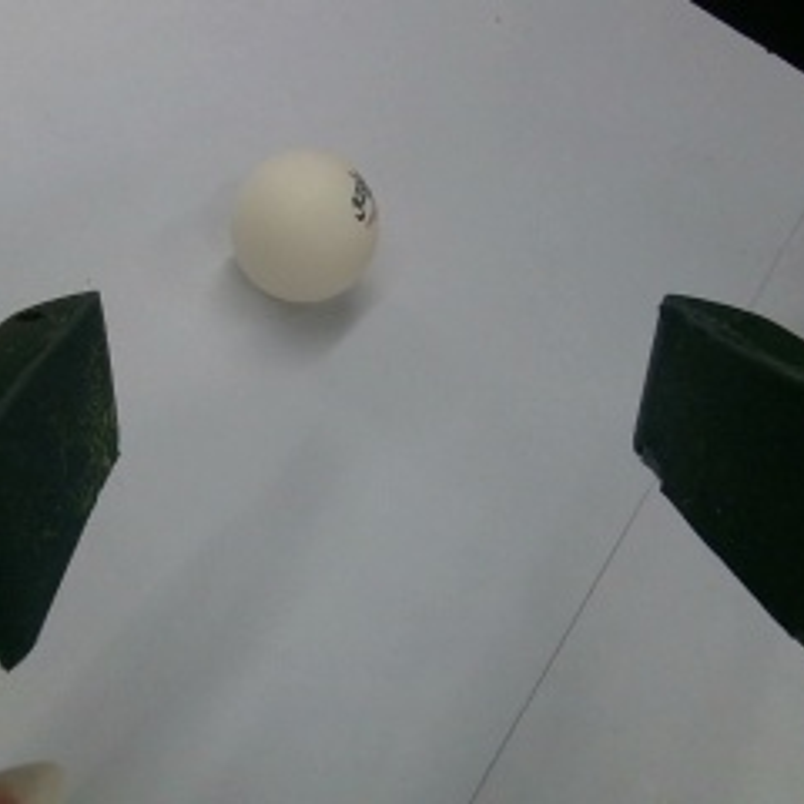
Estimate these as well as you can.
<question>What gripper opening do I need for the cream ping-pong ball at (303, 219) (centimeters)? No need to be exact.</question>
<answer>4</answer>
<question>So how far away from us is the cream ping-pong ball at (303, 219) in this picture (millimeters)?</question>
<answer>179</answer>
